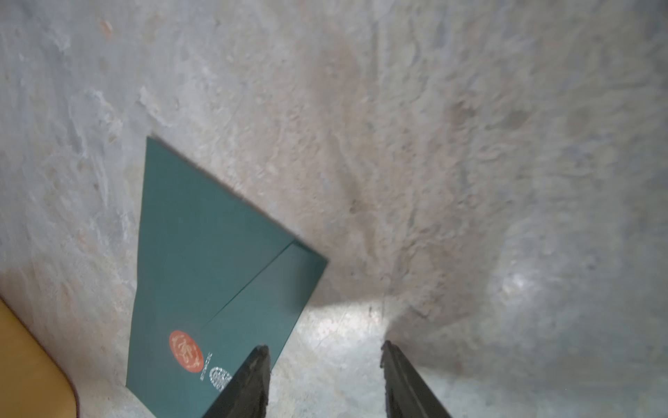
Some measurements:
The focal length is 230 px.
### After a horizontal flip of this photo, the gripper would be on which side of the dark green envelope @ x=228, y=276: left or right?
A. left
B. right
A

### Pushed sideways the short way to the frame's border, which border does the dark green envelope @ x=228, y=276 hit, left or right?
A. right
B. left
B

